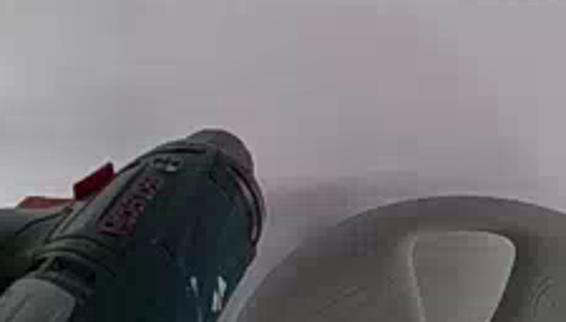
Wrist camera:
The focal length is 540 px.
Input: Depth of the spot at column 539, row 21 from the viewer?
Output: 31.6 cm.
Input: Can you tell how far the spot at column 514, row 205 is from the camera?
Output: 28.6 cm.
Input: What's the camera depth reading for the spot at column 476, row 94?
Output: 32.9 cm.
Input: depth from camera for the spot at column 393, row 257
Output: 28.1 cm.
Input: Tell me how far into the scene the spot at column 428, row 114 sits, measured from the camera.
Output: 33.3 cm.
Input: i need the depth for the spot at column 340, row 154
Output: 34.0 cm.
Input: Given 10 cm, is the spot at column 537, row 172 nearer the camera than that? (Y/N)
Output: N.
